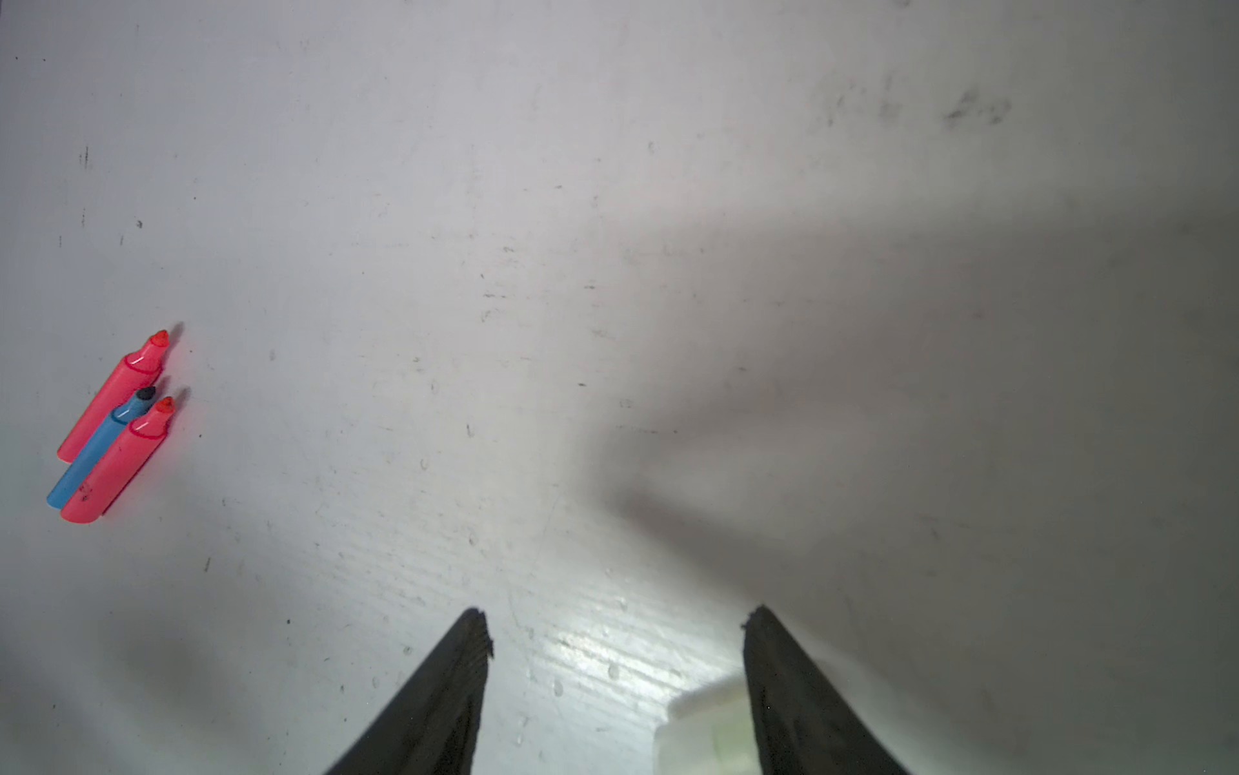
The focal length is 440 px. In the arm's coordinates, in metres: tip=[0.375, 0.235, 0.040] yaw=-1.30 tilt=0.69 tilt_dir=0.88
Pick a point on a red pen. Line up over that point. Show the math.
Red pen: pixel (122, 461)
Spot straight below the gripper: (655, 585)
Gap right in the picture: about -0.293 m
Gap up in the picture: about 0.022 m
Picture right, in the arm's axes = (cos(yaw), sin(yaw)) = (cos(-1.30), sin(-1.30)) = (0.267, -0.964)
Picture up, in the arm's axes = (-sin(yaw), cos(yaw)) = (0.964, 0.267)
Move = gap right * picture right + gap up * picture up = -0.293 * (0.267, -0.964) + 0.022 * (0.964, 0.267) = (-0.057, 0.288) m
Target = tip + move = (0.375, 0.235) + (-0.057, 0.288) = (0.318, 0.523) m
Length of the move = sqrt((-0.057)^2 + 0.288^2) = 0.294 m
Lined up before moving (within 0.02 m)? 0.294 >= 0.02, so no
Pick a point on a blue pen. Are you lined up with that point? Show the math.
Blue pen: pixel (131, 410)
Spot straight below the gripper: (655, 585)
Gap right in the picture: about -0.287 m
Gap up in the picture: about 0.047 m
Picture right, in the arm's axes = (cos(yaw), sin(yaw)) = (cos(-1.30), sin(-1.30)) = (0.267, -0.964)
Picture up, in the arm's axes = (-sin(yaw), cos(yaw)) = (0.964, 0.267)
Move = gap right * picture right + gap up * picture up = -0.287 * (0.267, -0.964) + 0.047 * (0.964, 0.267) = (-0.031, 0.289) m
Target = tip + move = (0.375, 0.235) + (-0.031, 0.289) = (0.344, 0.524) m
Length of the move = sqrt((-0.031)^2 + 0.289^2) = 0.291 m
Lined up (within 0.02 m)? 0.291 >= 0.02, so no
